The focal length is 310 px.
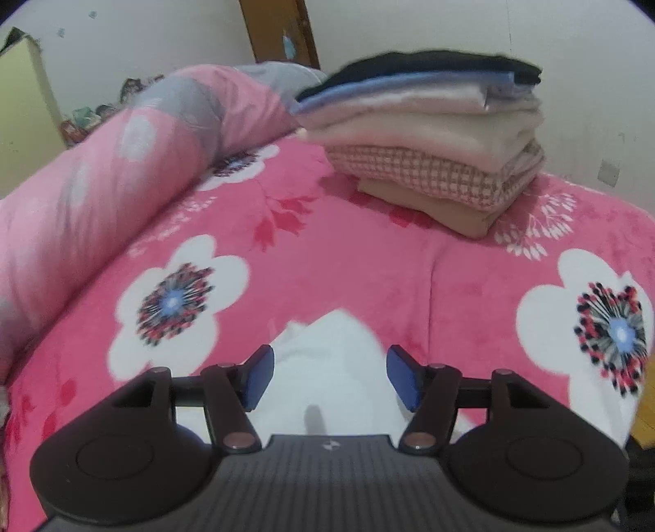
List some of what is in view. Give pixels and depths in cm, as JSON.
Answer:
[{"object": "white garment", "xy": [331, 368], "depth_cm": 23.5}, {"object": "pink flowered bedspread", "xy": [347, 261], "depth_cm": 38.1}, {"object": "rolled pink quilt", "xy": [102, 192], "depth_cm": 44.3}]

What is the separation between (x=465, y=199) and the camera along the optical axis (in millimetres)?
315

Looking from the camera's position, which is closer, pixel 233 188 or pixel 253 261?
pixel 253 261

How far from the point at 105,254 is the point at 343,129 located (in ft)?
1.635

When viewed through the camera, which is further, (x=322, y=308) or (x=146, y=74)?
(x=146, y=74)

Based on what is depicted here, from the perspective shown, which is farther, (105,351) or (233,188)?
(233,188)

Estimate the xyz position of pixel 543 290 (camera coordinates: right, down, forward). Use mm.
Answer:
(234, 11, 274)

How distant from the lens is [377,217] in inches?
17.14

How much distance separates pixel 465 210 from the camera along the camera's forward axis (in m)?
0.344

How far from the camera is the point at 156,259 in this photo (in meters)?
0.470

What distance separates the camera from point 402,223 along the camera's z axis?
0.416 m

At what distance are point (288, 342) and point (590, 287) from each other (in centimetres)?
33.8

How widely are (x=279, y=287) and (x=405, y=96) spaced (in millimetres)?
265

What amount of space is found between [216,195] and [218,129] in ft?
0.642

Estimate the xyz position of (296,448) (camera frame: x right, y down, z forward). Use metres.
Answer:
(-0.007, 0.035, 0.057)

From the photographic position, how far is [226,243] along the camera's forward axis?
463 millimetres

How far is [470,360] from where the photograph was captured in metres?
0.247

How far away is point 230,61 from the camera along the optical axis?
6.632ft
